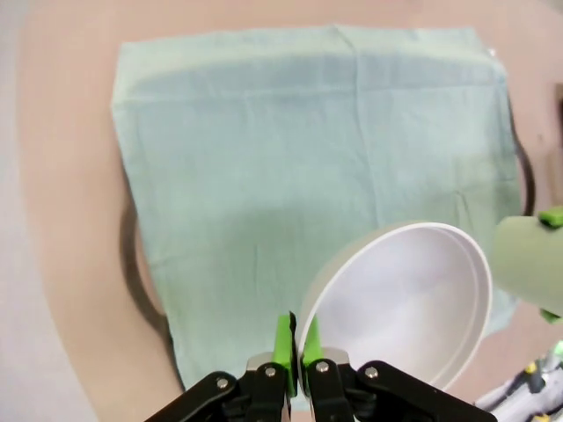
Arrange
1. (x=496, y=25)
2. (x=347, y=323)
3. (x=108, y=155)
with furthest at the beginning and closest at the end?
(x=496, y=25), (x=108, y=155), (x=347, y=323)

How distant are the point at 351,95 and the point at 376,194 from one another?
0.301 feet

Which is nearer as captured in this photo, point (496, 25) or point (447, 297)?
point (447, 297)

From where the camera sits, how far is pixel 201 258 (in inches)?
9.92

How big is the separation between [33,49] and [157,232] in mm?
204

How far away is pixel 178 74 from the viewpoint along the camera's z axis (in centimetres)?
22.7

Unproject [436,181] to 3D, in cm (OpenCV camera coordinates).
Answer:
(16.2, -3.7, 29.5)

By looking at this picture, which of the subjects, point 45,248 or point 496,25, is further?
point 496,25

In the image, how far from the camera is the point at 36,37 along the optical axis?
19.0cm

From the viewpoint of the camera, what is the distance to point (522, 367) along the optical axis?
424 mm

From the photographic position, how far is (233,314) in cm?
26.0

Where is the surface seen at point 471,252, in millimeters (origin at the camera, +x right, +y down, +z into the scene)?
(107, 19, 153)

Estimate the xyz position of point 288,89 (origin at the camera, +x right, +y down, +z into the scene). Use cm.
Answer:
(0.9, -10.4, 24.6)

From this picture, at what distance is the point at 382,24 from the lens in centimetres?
28.0

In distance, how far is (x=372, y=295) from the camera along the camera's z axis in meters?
0.166

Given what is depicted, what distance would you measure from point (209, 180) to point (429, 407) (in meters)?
0.215

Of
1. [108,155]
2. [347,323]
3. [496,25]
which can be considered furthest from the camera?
[496,25]

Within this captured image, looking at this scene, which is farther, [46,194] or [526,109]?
[526,109]

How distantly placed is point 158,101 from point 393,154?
0.210 m

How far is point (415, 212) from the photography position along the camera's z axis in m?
0.293

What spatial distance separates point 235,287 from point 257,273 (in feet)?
0.070

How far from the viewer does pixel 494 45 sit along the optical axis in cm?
33.5

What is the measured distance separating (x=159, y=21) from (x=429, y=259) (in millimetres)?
270
